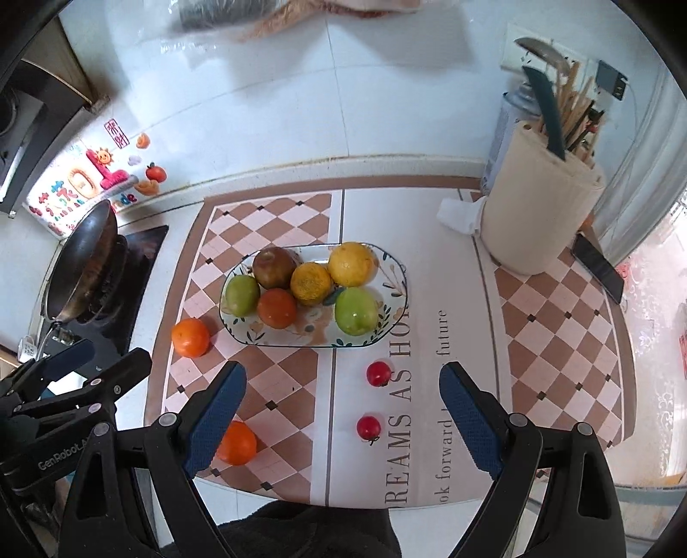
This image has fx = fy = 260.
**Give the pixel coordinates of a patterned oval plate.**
<397, 275>

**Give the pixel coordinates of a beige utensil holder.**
<537, 215>

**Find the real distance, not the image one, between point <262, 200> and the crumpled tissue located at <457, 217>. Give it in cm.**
38.3

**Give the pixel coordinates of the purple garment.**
not in frame

